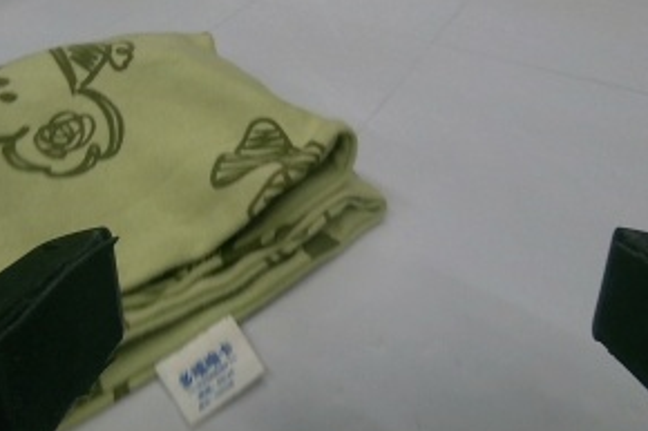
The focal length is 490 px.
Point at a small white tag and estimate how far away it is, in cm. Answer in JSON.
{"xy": [213, 367], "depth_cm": 14.1}
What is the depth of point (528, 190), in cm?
18.9
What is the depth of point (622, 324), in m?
0.083
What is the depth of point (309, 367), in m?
0.142
